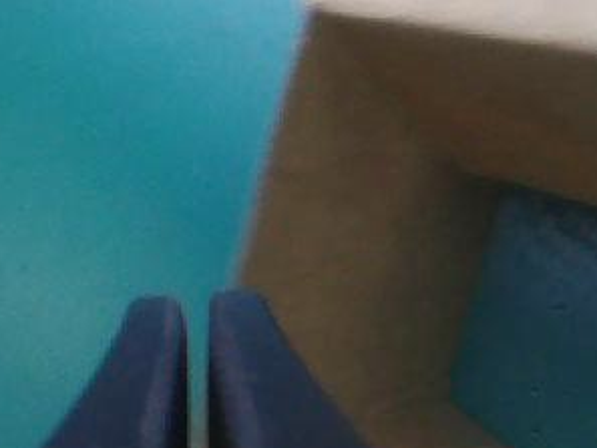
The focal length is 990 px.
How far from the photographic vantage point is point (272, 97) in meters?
0.409

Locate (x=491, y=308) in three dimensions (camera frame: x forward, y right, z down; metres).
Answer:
(0.373, 0.068, 0.029)

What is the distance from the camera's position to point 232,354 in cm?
10.2

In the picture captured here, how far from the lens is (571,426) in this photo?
0.363 m

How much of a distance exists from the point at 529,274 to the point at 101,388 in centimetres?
29.2

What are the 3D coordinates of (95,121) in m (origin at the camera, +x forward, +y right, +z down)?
(0.441, -0.091, -0.046)

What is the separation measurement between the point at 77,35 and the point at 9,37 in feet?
0.132

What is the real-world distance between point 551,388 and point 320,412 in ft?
0.947

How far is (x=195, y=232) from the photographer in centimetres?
41.9

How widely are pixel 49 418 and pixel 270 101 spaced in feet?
0.560

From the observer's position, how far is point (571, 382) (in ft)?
1.190

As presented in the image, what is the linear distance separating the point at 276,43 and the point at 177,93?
0.163 ft

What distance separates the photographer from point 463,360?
376 mm

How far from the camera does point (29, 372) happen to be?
44.6 centimetres

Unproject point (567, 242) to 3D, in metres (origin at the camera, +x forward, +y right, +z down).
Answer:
(0.364, 0.093, 0.005)

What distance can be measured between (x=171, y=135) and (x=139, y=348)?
33.0cm

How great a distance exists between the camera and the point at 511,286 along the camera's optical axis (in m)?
0.371

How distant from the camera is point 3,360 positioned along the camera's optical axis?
45.2 centimetres
